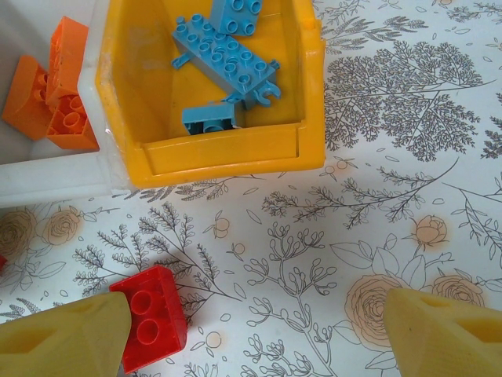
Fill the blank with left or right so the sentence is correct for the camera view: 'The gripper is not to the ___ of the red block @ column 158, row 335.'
left
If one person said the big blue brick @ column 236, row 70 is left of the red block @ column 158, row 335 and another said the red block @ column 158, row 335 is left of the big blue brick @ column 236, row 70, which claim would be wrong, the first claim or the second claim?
the first claim
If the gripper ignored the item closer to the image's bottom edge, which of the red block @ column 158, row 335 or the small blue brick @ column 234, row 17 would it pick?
the small blue brick
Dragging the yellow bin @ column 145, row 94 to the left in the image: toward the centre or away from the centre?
away from the centre
